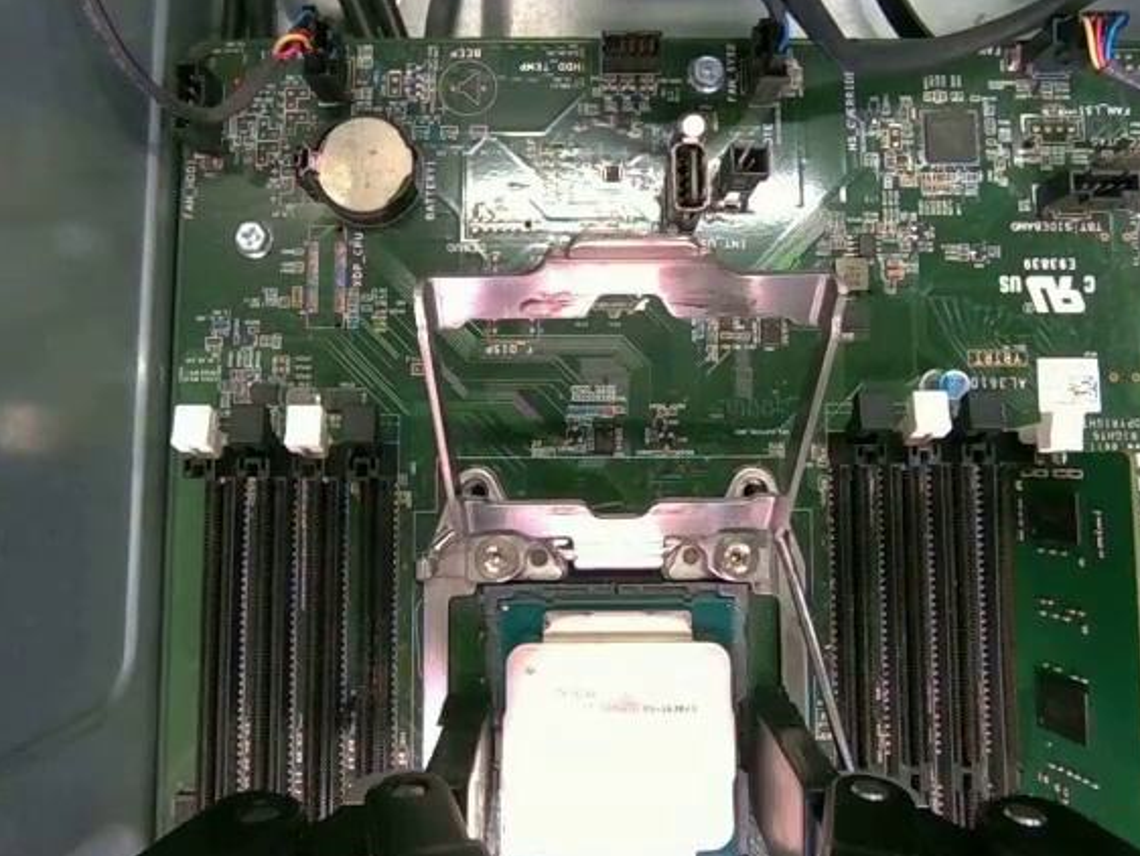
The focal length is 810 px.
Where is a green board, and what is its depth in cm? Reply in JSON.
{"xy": [905, 179], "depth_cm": 16.9}
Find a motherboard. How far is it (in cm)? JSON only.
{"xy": [1017, 222], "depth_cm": 16.8}
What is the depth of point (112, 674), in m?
0.15
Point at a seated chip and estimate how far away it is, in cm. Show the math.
Position in the image: (950, 130)
Edges: (923, 136), (978, 136)
Apparent size = 978 - 923 = 55 px
True size ≈ 1.2 cm
Distance = focal length · true size / apparent size = 810 · 1.2 / 55 = 17.7 cm
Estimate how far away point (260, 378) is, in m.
0.16
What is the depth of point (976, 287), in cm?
16.7
